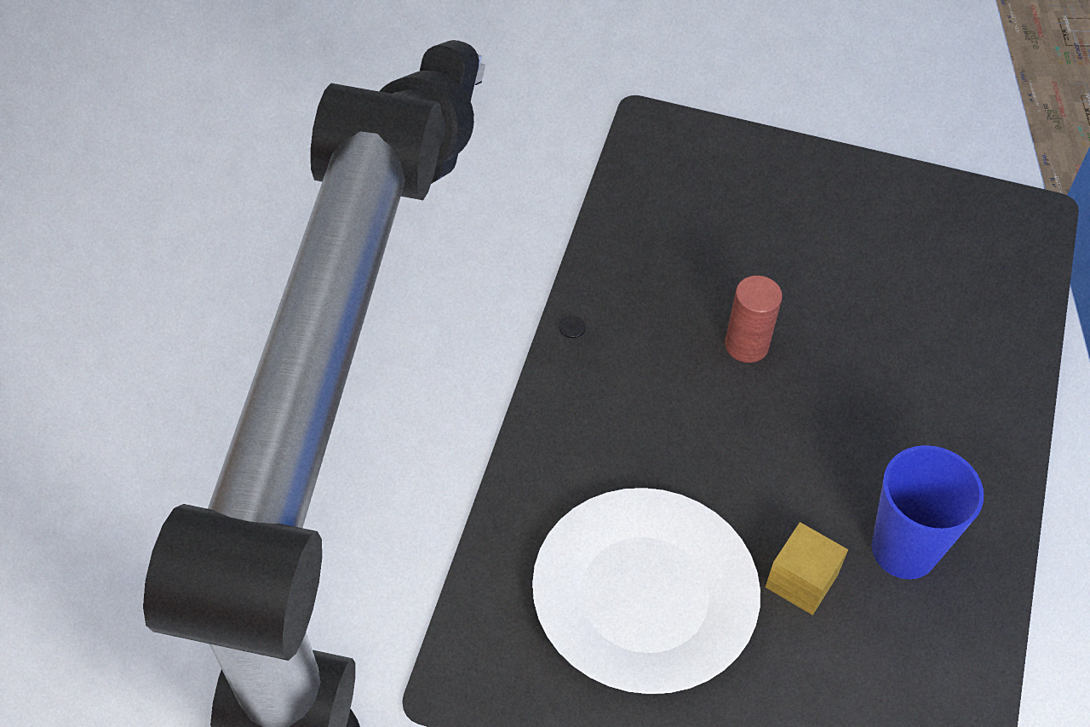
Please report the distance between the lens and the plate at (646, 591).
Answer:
119.4 centimetres
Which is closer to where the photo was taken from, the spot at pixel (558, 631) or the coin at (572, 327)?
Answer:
the spot at pixel (558, 631)
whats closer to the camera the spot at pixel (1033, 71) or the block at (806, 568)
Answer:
the block at (806, 568)
